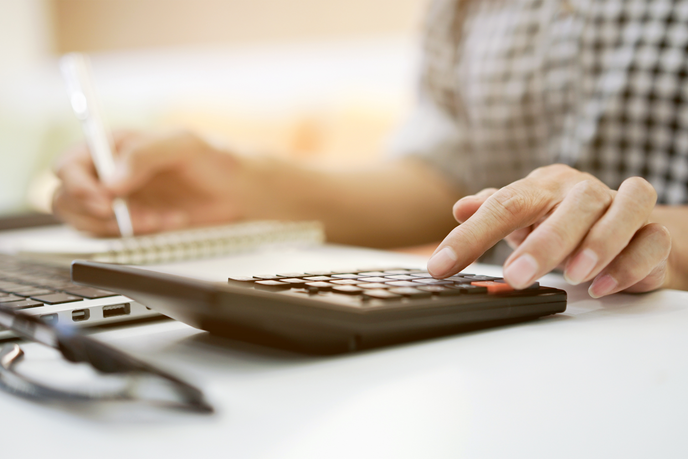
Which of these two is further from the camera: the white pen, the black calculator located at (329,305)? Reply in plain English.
It would be the white pen.
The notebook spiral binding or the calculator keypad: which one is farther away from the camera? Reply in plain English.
The more distant is the notebook spiral binding.
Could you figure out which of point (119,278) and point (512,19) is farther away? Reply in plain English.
Point (512,19), by depth.
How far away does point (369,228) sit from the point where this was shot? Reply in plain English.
Maybe 72.8 centimeters.
